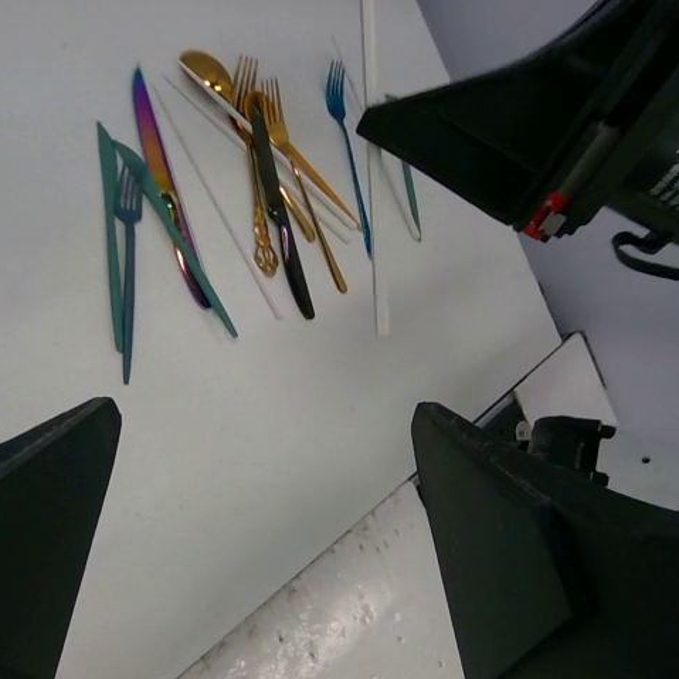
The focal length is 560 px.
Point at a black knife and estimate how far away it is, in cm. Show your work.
Position in the image: (277, 211)
Opposite edges: (251, 109), (305, 318)
Apparent size = sqrt((305 - 251)^2 + (318 - 109)^2) = 216 px
Actual size ≈ 20.2 cm
Depth = focal length * actual size / apparent size = 560 * 20.2 / 216 = 52.4 cm
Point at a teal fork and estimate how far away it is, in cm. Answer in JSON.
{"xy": [336, 74], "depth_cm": 59.6}
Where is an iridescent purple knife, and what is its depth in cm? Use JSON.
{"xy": [153, 149], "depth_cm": 46.5}
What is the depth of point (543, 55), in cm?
20.6
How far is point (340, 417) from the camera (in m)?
0.525
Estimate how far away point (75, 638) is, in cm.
37.3
